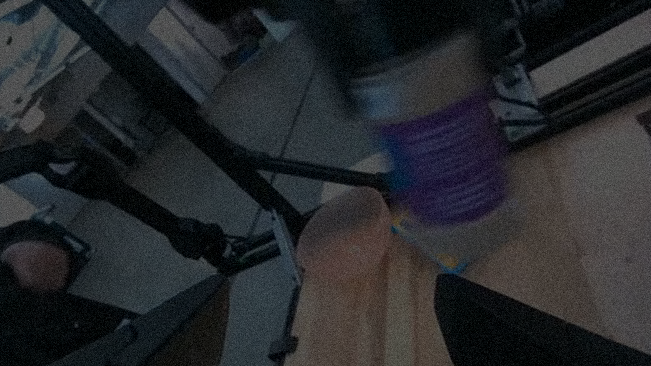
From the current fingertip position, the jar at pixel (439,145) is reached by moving 2 inches right, 1 inch up and 2 inches forward.
